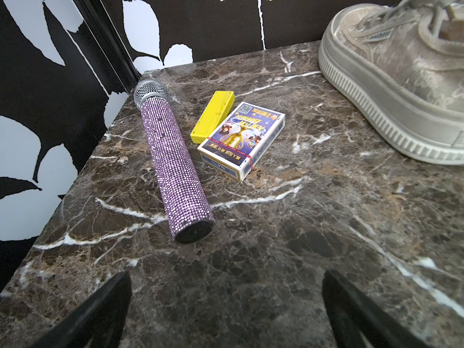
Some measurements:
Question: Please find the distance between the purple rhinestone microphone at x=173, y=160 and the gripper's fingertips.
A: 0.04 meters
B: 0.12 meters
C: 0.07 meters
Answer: B: 0.12 meters

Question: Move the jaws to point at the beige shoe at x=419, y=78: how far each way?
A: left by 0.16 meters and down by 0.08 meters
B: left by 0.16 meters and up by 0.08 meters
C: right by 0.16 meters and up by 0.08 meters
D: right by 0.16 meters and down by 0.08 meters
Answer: C: right by 0.16 meters and up by 0.08 meters

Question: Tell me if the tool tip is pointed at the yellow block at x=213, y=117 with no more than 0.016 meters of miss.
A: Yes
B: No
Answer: B: No

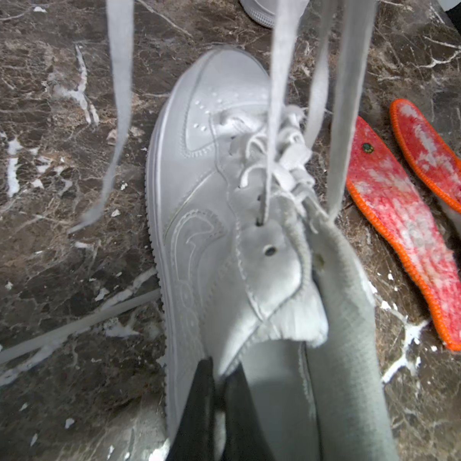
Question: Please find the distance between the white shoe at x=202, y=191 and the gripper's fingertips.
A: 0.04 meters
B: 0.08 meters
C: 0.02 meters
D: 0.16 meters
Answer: B: 0.08 meters

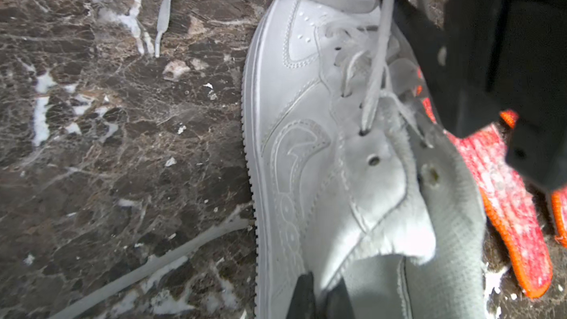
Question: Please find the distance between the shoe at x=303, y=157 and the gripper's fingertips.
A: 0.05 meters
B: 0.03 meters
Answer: A: 0.05 meters

